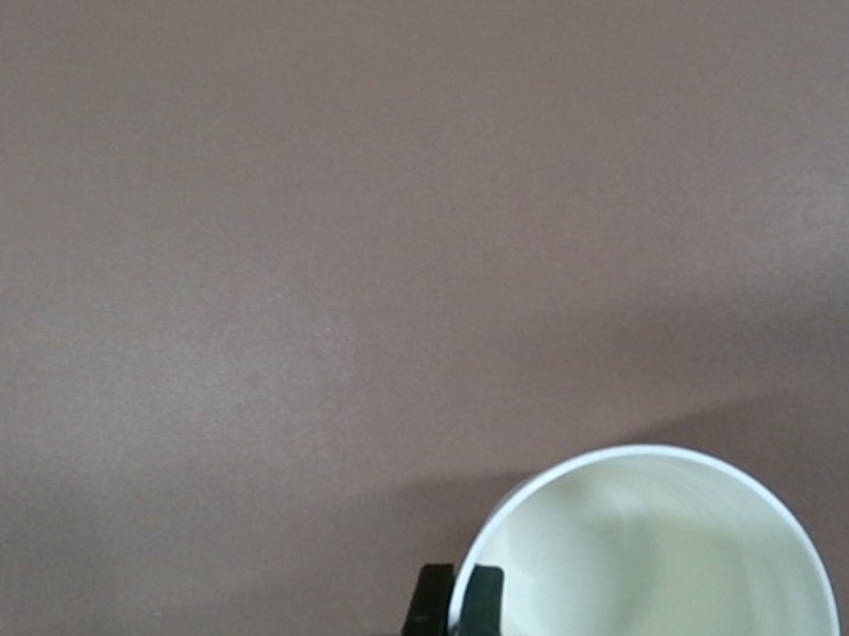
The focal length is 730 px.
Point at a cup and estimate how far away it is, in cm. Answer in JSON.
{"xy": [652, 557], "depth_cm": 21.1}
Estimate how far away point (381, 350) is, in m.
0.233
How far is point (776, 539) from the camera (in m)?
0.162
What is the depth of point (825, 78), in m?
0.229
